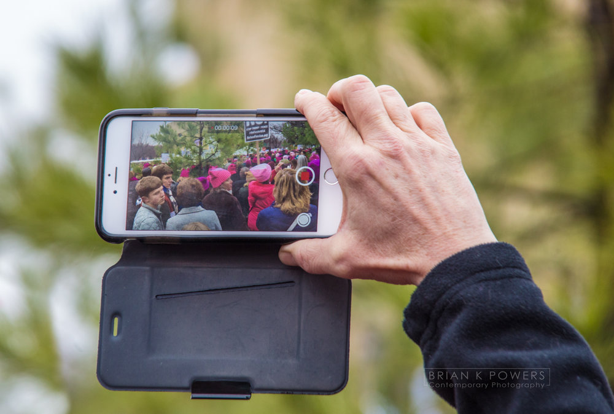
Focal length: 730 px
camera to the white smartphone distance pls
A: 0.617 m
B: 0.433 m
C: 0.304 m

B

camera to the jacket cuff distance pls
A: 0.941 m
B: 0.583 m
C: 0.361 m

C

camera to the point at (x=511, y=330) distance pls
A: 0.355 m
B: 0.761 m

A

camera to the point at (x=377, y=183) distance pls
A: 0.392 m
B: 0.588 m

A

